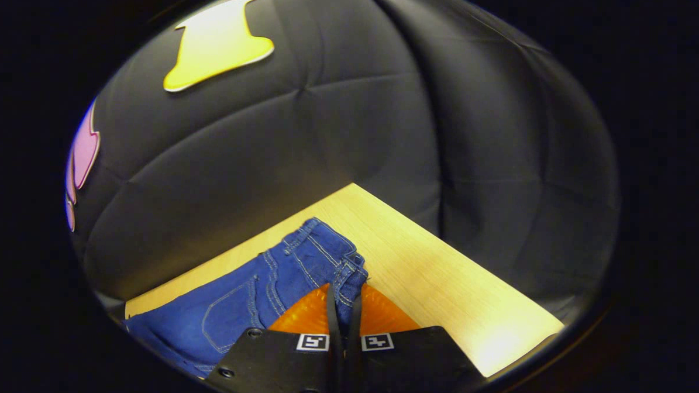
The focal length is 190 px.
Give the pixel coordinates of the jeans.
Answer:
(246, 298)

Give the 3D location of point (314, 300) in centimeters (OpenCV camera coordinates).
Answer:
(-2.3, 8.2, 11.1)

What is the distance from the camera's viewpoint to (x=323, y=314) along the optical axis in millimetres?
92

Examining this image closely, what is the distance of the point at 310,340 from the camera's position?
5.9 cm

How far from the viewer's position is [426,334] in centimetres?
5.9

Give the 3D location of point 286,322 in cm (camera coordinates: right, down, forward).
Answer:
(-3.4, 7.9, 7.8)

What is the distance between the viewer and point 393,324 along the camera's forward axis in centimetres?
7.7

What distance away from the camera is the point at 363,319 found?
8.4 cm

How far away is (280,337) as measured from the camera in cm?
5.8

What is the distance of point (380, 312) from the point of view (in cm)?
9.2

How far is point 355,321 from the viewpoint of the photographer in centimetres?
8.2
